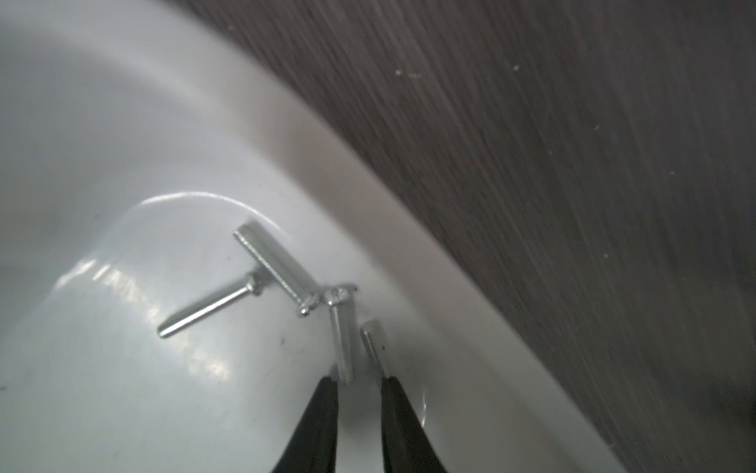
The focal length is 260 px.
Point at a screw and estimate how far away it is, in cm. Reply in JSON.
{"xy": [337, 296], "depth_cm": 8.8}
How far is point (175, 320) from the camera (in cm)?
7.9
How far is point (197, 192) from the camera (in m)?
0.078
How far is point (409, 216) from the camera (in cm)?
9.5
